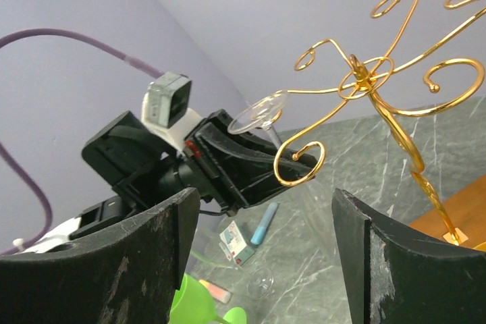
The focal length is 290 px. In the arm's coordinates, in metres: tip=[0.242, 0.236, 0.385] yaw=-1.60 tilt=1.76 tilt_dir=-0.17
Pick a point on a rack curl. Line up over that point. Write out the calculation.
Rack curl: at (369, 80)
Where the gripper would land: below the image
Gap right in the image ≈ 0.075 m
Gap up in the image ≈ 0.160 m
Image right, in the arm's axes = (cos(yaw), sin(yaw)) = (cos(-1.60), sin(-1.60)) = (-0.029, -1.000)
Image up, in the arm's axes = (-sin(yaw), cos(yaw)) = (1.000, -0.029)
Move = gap right × image right + gap up × image up = 0.075 × (-0.029, -1.000) + 0.160 × (1.000, -0.029) = (0.158, -0.080) m
Goal = tip + move = (0.242, 0.236) + (0.158, -0.080) = (0.400, 0.156) m
Distance to move = √(0.158² + (-0.080)²) = 0.177 m
Lined up before moving (within 0.02 m)? 0.177 ≥ 0.02, so no
